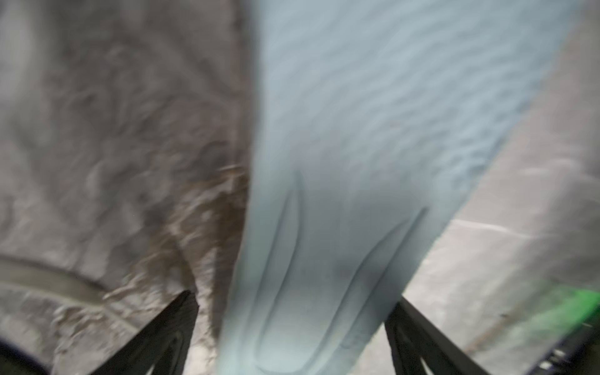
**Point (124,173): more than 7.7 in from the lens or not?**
no

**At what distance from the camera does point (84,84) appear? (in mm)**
Around 70 mm.

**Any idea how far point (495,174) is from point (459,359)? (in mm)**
Somewhere around 60 mm.

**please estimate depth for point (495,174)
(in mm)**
About 78 mm from the camera.

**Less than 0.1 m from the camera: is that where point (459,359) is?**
yes

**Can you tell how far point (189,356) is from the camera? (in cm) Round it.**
Roughly 12 cm from the viewpoint.

